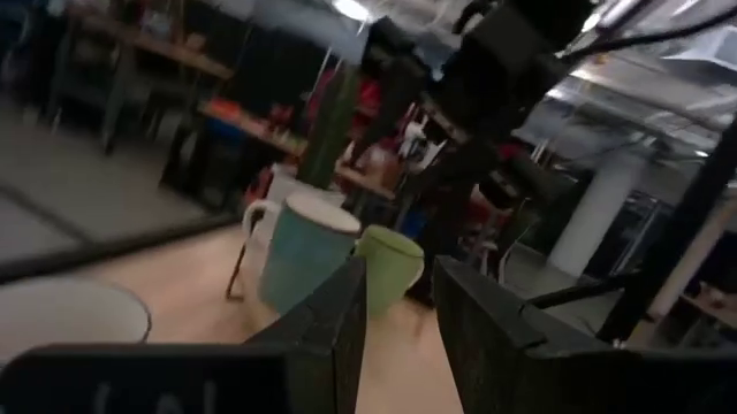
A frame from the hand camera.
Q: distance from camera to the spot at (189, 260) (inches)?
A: 20.2 in from the camera.
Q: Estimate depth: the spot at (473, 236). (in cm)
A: The depth is 299.6 cm.
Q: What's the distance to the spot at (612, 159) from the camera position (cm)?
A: 457.6 cm, roughly.
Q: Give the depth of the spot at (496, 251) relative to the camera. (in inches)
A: It's roughly 120.0 in from the lens.
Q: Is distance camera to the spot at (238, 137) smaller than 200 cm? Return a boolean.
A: False
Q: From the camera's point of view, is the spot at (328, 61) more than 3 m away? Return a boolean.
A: True
